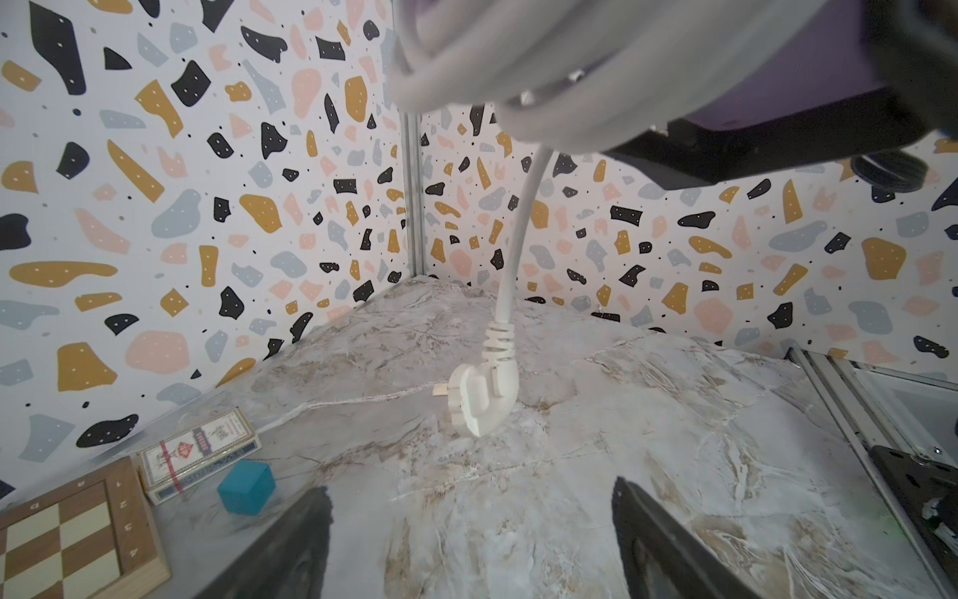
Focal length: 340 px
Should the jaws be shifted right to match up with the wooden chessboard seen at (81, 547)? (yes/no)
no
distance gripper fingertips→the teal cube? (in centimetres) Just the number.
28.9
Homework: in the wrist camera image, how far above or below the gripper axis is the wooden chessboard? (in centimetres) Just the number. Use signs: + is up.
-16.3
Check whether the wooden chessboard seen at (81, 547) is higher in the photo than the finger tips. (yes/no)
no
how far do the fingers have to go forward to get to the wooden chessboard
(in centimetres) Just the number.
8.2
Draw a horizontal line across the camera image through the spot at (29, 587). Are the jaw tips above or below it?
above
